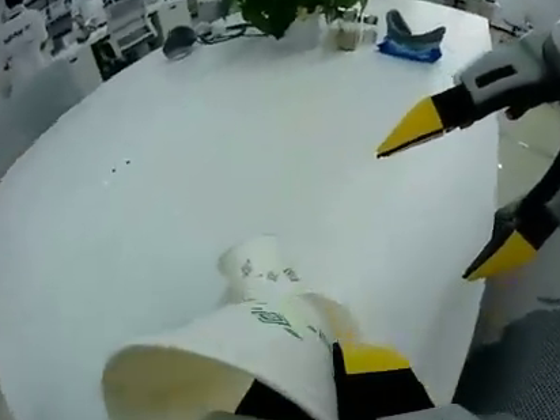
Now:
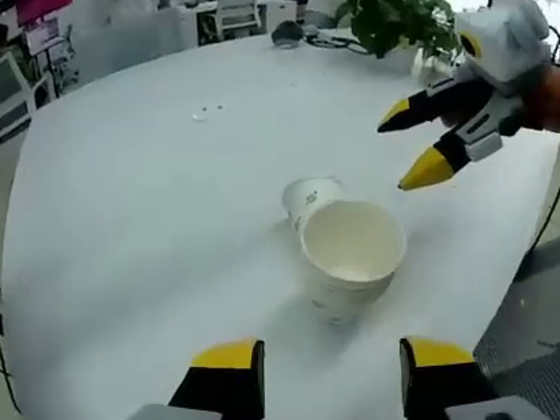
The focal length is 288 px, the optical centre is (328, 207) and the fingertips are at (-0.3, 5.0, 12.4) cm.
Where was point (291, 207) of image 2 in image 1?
[230, 278]
